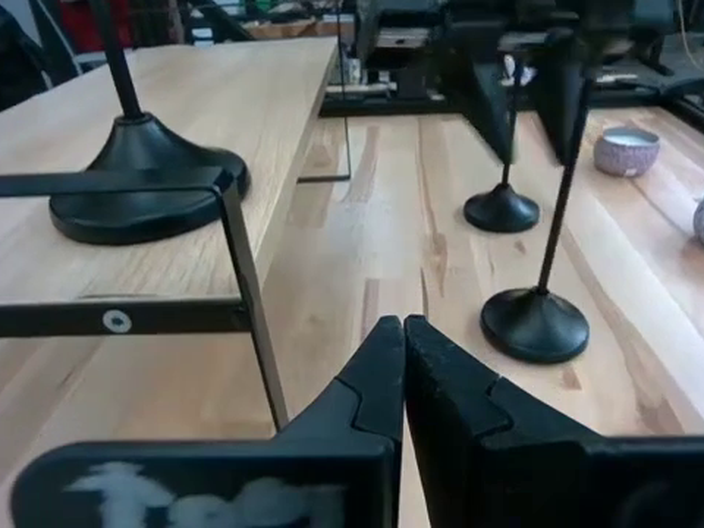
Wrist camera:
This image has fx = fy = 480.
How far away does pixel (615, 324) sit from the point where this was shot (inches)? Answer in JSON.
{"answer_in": 12.3}
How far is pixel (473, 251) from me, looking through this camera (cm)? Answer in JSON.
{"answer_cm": 39.6}
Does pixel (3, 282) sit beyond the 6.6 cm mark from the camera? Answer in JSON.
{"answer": true}
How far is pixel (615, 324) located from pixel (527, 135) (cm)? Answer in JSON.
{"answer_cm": 35.9}
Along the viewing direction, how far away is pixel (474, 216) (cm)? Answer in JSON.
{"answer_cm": 42.9}
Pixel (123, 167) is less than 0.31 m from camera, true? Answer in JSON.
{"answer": true}
